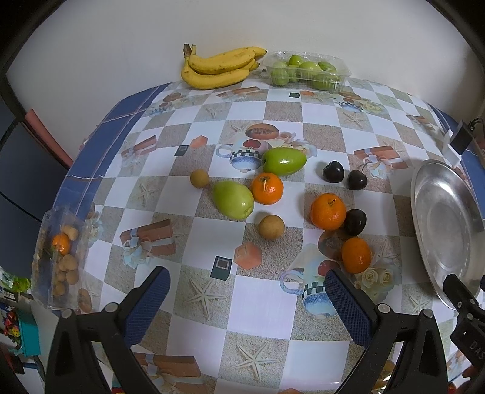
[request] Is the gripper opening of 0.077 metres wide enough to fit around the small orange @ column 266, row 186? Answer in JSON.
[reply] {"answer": true}
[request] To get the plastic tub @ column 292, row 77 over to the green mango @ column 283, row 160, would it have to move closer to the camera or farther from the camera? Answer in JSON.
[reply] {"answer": "closer"}
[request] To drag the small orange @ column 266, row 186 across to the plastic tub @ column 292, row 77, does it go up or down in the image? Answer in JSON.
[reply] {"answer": "up"}
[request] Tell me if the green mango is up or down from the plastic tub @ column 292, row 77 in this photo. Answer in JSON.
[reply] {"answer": "down"}
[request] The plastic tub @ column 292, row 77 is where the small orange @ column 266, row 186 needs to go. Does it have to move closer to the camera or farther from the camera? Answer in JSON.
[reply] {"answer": "farther"}
